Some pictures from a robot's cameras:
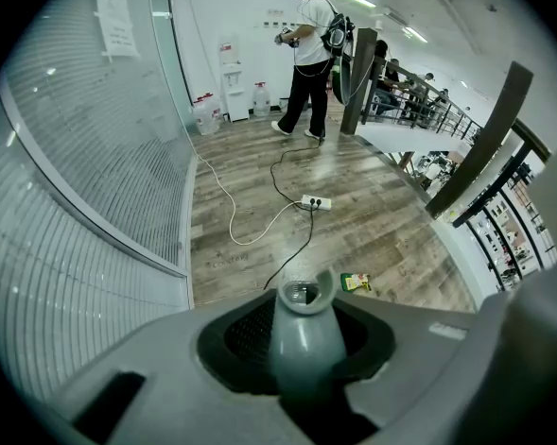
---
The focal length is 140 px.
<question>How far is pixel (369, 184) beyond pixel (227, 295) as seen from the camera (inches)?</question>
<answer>15.1 in</answer>
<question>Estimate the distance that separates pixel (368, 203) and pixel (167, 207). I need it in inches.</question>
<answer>55.1 in</answer>
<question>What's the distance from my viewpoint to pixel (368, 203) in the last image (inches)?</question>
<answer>38.4 in</answer>
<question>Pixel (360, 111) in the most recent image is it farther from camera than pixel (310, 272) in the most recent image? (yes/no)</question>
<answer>yes</answer>
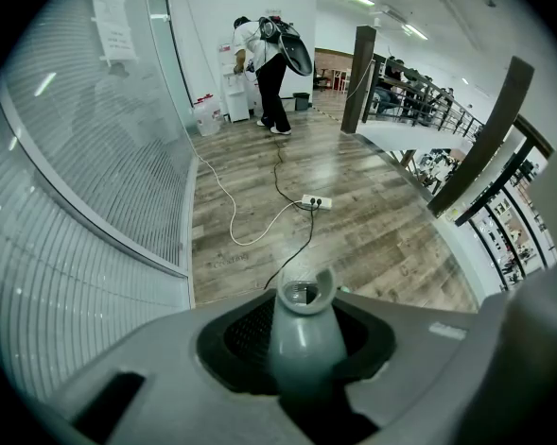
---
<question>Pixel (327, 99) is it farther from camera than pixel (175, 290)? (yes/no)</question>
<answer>yes</answer>
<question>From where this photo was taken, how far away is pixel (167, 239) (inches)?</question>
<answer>27.8 in</answer>
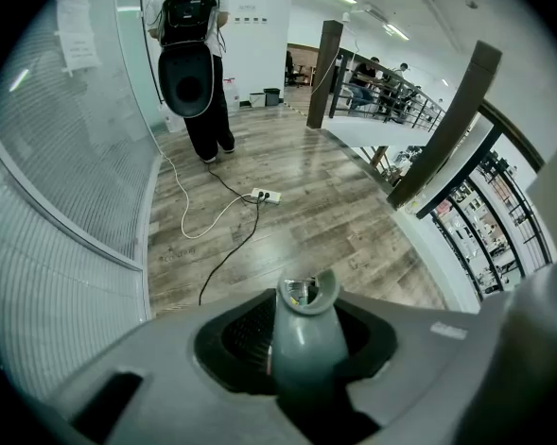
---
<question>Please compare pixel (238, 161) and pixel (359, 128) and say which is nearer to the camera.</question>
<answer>pixel (238, 161)</answer>
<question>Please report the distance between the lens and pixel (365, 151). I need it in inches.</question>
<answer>97.6 in</answer>
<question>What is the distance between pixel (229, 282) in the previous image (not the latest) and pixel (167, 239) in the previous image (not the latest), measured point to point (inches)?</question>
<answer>16.9 in</answer>
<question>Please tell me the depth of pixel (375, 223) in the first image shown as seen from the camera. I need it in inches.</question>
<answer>34.5 in</answer>
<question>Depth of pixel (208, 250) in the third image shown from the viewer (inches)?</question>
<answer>31.6 in</answer>
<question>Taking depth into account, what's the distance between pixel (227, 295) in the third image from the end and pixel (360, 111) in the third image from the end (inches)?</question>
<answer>90.1 in</answer>
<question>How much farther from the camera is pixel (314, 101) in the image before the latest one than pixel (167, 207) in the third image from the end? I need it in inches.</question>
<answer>73.0 in</answer>
